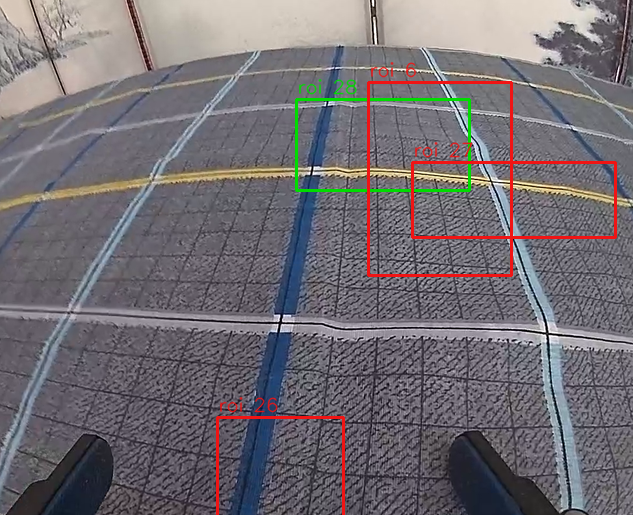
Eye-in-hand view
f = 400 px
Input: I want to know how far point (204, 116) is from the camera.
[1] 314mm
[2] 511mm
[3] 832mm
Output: [1] 314mm
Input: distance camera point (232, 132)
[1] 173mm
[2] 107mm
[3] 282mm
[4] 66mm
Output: [3] 282mm
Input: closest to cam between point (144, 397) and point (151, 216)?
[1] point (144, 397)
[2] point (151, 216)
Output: [1] point (144, 397)
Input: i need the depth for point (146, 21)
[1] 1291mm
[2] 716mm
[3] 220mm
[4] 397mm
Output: [2] 716mm
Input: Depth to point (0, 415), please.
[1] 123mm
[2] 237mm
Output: [1] 123mm
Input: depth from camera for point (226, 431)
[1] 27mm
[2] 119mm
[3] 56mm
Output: [2] 119mm
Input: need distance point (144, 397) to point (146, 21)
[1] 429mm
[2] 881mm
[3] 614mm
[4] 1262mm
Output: [2] 881mm
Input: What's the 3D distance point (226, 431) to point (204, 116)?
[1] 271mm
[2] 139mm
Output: [1] 271mm
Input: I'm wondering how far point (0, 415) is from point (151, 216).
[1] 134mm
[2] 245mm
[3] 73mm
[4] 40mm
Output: [1] 134mm
